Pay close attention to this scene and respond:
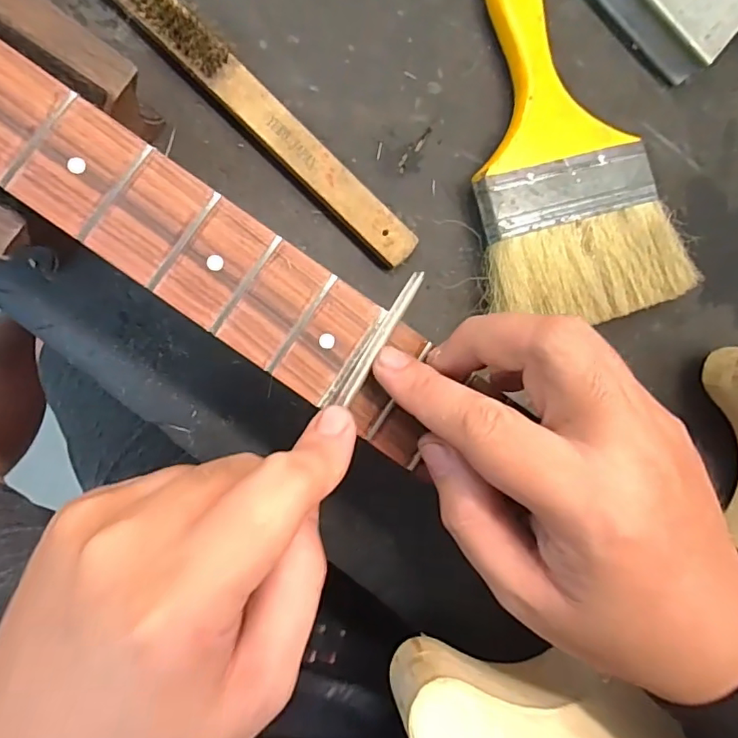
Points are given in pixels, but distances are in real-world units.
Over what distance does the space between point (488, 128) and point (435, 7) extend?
7.3 cm

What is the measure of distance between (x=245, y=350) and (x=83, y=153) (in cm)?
9.6

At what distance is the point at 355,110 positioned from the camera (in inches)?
10.72

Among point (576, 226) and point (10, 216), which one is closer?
point (10, 216)

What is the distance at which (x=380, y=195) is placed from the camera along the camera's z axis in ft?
0.911

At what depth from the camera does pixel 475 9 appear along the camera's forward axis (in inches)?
10.99

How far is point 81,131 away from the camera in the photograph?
18.7cm

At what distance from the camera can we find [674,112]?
12.00 inches

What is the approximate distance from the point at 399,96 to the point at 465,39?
51mm

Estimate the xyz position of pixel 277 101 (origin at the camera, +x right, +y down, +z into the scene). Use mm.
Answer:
(-47, -137, 255)

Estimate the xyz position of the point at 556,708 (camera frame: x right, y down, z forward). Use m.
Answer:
(0.087, 0.158, 0.258)

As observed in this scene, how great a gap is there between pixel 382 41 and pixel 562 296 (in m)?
0.168

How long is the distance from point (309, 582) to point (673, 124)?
321 millimetres

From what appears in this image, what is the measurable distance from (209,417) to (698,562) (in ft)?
0.703

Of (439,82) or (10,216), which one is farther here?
(439,82)

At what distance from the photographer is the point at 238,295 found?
20.4cm

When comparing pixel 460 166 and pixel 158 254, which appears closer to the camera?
pixel 158 254

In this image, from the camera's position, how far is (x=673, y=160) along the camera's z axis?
1.000 ft

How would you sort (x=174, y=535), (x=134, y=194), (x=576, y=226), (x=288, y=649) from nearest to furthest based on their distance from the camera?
(x=174, y=535) < (x=288, y=649) < (x=134, y=194) < (x=576, y=226)

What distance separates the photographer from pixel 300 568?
18.0 centimetres

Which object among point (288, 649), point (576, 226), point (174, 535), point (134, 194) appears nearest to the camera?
point (174, 535)

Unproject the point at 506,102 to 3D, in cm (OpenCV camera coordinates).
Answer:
(7.6, -14.9, 28.2)

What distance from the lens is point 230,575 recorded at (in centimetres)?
14.4
